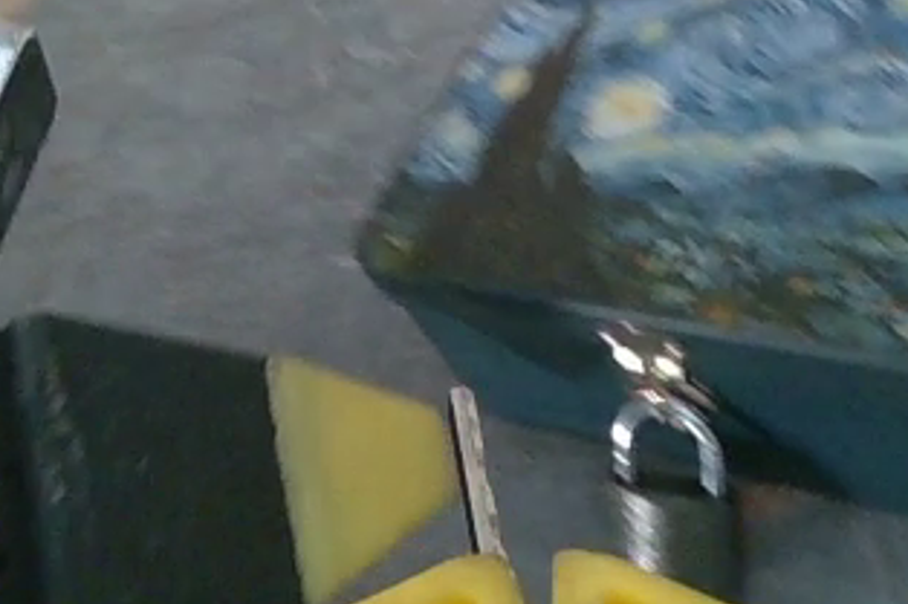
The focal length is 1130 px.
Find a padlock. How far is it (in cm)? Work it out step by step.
Position in the image: (681, 530)
Edges: (615, 509), (726, 489)
Size in pixels = sqrt((726 - 615)**2 + (509 - 489)**2) = 113 px
Actual size ~ 2.8 cm
Depth = focal length * actual size / size in pixels = 1130 * 2.8 / 113 = 28.0 cm
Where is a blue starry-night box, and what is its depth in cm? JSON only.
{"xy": [834, 166], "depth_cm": 25.1}
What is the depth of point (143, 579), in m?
0.150
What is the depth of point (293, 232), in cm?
42.5
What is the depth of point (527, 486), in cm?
31.4
